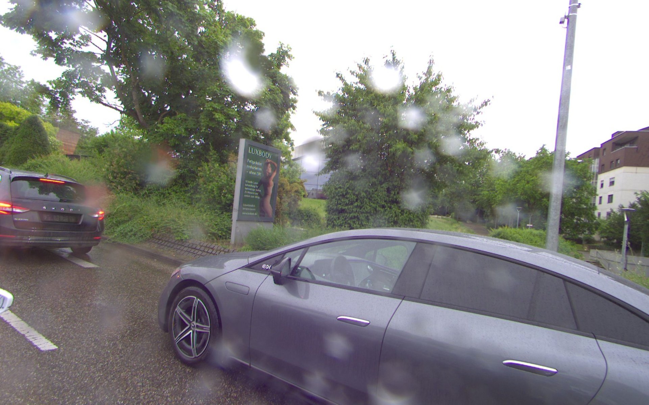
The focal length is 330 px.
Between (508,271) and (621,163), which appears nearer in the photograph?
(508,271)

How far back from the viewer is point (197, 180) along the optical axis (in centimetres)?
1052

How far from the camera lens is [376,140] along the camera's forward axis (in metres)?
6.88

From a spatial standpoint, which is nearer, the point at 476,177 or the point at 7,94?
the point at 476,177

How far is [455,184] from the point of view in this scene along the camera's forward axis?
24.3 ft

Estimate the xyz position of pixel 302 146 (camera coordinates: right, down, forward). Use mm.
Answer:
(-4352, -11386, 60729)

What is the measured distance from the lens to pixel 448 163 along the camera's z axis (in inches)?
288

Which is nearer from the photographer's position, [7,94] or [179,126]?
[179,126]

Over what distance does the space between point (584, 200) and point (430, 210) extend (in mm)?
37111

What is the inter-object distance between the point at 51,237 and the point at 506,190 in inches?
1689

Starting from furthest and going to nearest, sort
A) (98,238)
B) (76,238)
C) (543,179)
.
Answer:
(543,179) → (98,238) → (76,238)

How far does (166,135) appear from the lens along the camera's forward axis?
10.6 meters

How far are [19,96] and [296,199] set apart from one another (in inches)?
1994

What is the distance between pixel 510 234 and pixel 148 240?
2727 centimetres

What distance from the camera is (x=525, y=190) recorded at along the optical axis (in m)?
37.3

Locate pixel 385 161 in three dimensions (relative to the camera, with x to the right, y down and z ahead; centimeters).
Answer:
(145, -119, 815)

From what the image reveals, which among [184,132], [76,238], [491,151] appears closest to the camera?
[76,238]

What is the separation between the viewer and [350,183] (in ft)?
25.7

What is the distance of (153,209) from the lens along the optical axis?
30.6 feet

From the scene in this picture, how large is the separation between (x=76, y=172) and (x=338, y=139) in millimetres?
16532

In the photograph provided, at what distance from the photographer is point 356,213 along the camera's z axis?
741cm

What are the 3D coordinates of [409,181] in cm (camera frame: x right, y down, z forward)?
(188, -66, 747)

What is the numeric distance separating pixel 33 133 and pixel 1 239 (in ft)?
70.8
